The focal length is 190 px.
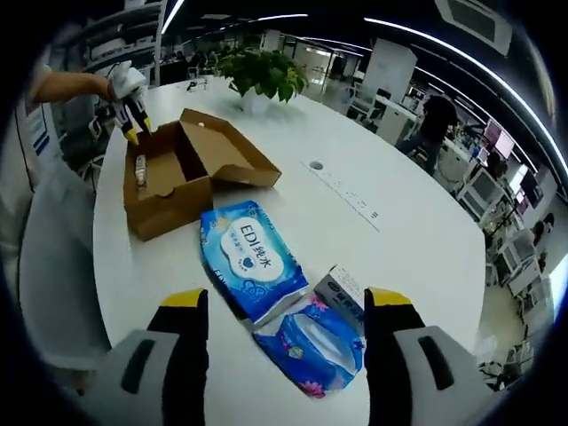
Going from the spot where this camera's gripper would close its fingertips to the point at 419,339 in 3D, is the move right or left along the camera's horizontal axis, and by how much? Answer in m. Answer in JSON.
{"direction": "right", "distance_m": 0.044}

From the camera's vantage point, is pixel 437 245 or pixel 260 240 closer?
pixel 260 240

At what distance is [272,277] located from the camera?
0.245 m

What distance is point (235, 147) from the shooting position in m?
0.482

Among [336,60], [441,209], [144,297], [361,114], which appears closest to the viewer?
[144,297]

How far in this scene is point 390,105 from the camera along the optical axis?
2345 mm

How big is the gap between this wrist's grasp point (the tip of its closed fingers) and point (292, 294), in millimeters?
118

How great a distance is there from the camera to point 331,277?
0.229m

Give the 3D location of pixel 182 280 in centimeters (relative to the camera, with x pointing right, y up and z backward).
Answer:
(-15.9, -10.9, -24.4)

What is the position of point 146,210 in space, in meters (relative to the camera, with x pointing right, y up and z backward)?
(-0.215, -0.002, -0.235)

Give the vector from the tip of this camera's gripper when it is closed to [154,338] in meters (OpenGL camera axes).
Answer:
(-0.066, 0.001, 0.077)

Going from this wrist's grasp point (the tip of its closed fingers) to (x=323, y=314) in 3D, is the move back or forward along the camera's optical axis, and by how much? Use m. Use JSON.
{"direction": "forward", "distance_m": 0.075}

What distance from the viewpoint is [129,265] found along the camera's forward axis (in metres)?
0.229

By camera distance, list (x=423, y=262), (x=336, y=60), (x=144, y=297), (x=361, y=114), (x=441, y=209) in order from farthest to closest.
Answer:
(x=336, y=60) > (x=361, y=114) > (x=441, y=209) > (x=423, y=262) > (x=144, y=297)

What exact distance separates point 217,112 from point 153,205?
2.073 ft

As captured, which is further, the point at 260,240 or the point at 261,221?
the point at 261,221

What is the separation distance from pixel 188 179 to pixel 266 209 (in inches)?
7.79

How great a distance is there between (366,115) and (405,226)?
3.055 meters

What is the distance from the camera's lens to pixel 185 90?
1.008 m

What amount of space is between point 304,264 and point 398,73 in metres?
5.879

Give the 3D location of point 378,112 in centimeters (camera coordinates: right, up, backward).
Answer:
(162.9, 169.1, -263.3)

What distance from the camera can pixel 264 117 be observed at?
711 mm

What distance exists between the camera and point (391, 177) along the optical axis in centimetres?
57.0

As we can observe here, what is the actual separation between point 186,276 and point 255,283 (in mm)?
115

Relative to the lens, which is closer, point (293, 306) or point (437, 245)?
point (293, 306)

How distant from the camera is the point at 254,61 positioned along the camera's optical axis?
0.529 meters

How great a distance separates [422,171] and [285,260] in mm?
823
